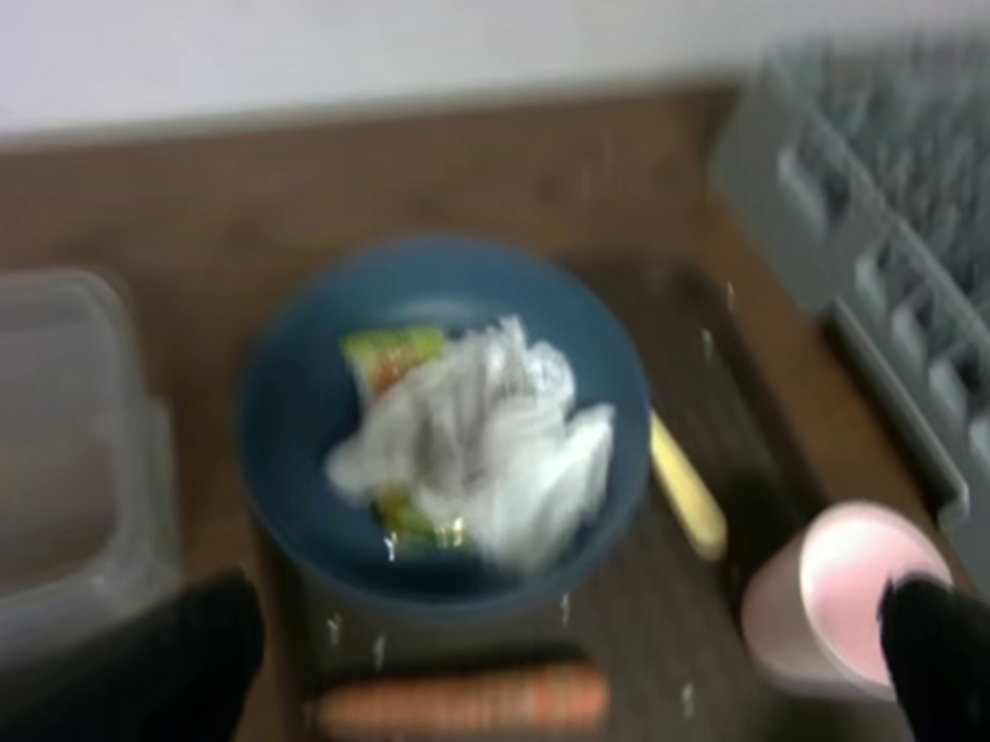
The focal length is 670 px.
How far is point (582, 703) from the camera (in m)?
0.30
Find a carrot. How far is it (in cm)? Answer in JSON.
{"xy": [553, 697], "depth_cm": 29.4}
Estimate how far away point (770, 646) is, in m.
0.32
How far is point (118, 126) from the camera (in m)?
0.43
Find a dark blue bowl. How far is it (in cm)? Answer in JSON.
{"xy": [448, 281], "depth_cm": 38.2}
